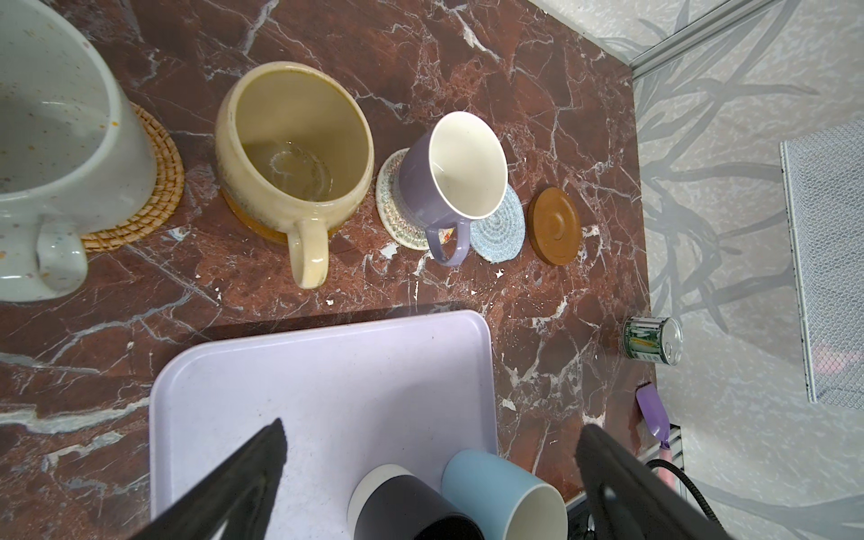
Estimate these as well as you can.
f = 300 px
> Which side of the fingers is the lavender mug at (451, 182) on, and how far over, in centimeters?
Right by 2.5 cm.
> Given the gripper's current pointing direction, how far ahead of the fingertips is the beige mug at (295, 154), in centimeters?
21.5 cm.
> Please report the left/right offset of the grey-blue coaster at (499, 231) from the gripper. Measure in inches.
Right by 3.6 in.
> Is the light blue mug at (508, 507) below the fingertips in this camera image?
Yes.
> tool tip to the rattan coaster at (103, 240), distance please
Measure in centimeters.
25.4 cm.
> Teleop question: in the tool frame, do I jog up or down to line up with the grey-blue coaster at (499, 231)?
Down.
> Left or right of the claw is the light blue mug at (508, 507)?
Right.
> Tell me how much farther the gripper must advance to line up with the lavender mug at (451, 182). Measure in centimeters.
28.5 cm.
